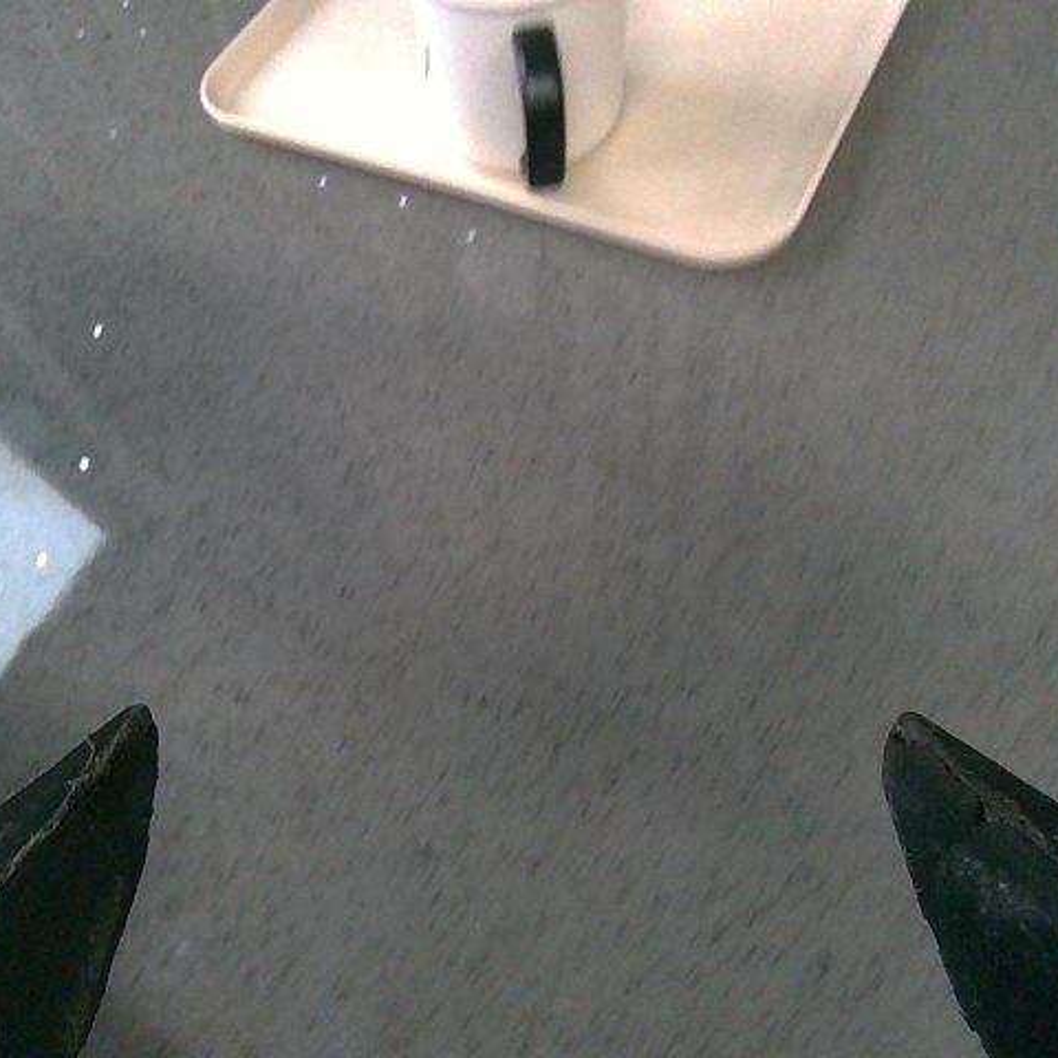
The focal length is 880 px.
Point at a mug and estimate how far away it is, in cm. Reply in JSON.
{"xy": [525, 76], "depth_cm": 32.5}
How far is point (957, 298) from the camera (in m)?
0.340
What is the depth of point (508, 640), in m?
0.299
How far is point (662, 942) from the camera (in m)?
0.252
